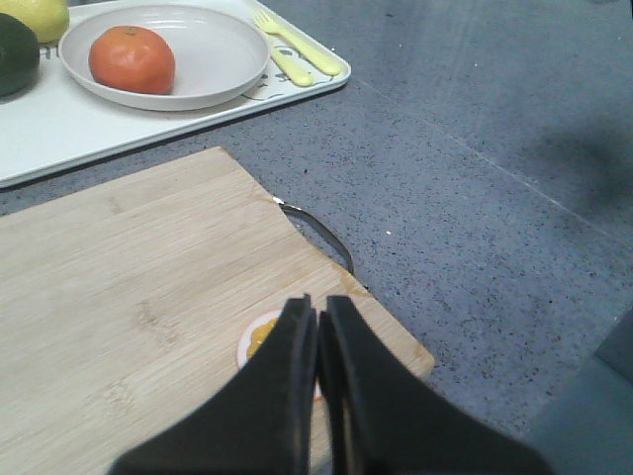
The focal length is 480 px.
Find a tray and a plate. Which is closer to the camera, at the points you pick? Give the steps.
Tray: at (57, 128), depth ≈ 41.0 cm
Plate: at (221, 51), depth ≈ 54.6 cm
Compare the depths: 41.0 < 54.6
Answer: tray
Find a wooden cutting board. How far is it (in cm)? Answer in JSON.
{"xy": [136, 276], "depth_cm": 29.5}
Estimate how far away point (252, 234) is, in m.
0.331
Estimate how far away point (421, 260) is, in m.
0.353
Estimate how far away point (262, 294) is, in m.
0.296
